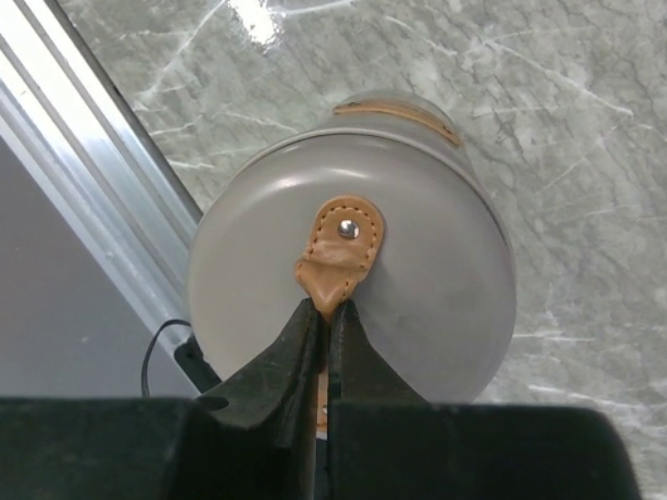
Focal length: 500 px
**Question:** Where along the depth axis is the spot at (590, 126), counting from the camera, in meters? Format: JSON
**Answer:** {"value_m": 0.283}

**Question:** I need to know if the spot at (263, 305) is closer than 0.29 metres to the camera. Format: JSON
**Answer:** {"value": true}

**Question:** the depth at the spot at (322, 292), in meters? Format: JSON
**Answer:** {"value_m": 0.131}

